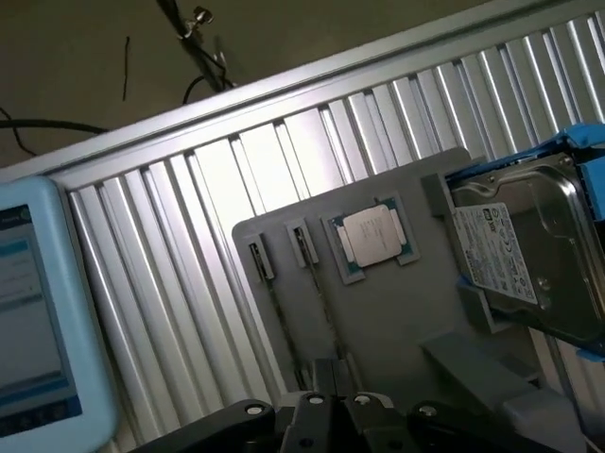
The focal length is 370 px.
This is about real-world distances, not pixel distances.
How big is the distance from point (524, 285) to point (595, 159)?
88mm

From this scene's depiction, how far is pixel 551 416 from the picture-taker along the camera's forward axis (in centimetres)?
17.0

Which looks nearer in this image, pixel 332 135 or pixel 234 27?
pixel 332 135

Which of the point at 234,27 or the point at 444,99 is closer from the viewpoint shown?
the point at 444,99

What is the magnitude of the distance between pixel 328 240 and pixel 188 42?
36.9cm

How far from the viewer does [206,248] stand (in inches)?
12.29

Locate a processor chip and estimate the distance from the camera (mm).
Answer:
[374, 237], 292 mm

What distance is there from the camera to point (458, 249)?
11.54 inches

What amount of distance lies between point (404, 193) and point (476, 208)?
0.073 m

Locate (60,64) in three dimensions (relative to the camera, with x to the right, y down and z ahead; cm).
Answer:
(-79.1, -54.5, 120.4)

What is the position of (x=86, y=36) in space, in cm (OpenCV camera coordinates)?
(-70.6, -63.9, 120.6)

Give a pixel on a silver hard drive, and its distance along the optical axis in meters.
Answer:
[530, 254], 0.200 meters

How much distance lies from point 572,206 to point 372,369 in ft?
0.659

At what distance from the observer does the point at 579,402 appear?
1.044 feet

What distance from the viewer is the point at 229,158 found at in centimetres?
31.2

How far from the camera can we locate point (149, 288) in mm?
311

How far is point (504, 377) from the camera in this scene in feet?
0.693

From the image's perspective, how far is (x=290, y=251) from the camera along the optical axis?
0.305m

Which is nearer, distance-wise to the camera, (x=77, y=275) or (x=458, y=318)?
(x=77, y=275)
